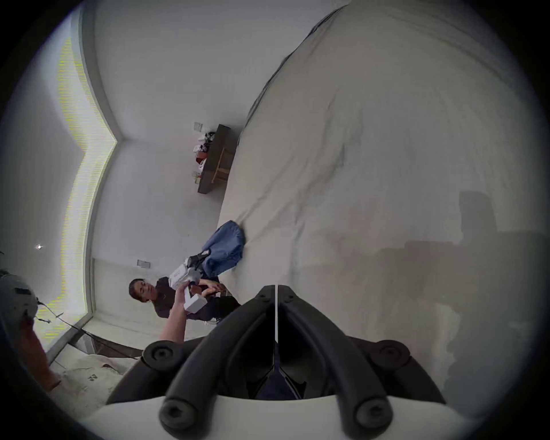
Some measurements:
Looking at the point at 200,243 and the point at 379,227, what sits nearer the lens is the point at 379,227.
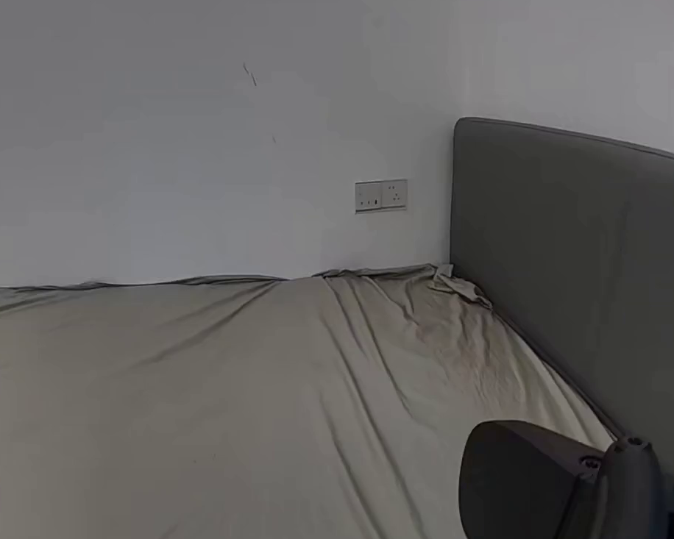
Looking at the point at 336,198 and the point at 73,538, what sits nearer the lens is the point at 73,538.
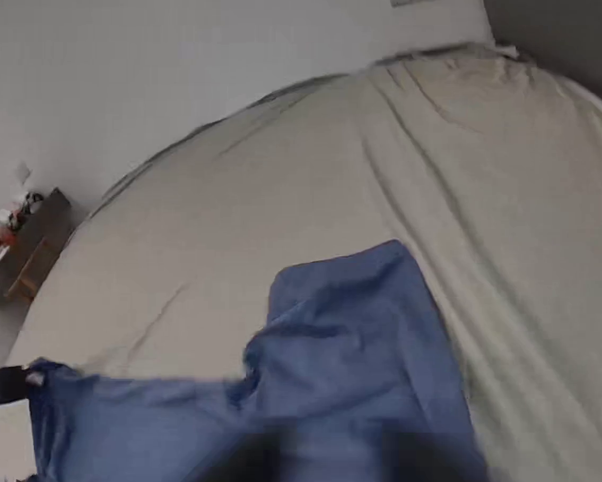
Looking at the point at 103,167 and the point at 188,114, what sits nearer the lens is the point at 188,114.
